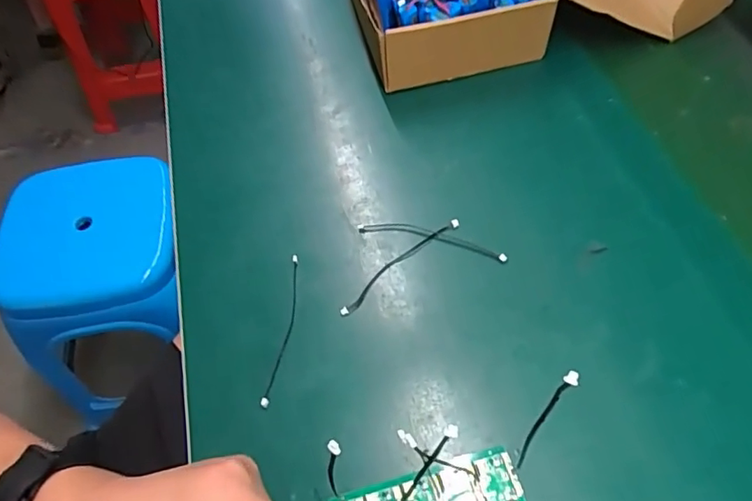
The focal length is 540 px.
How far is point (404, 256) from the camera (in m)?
0.441
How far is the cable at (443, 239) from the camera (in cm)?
45.7
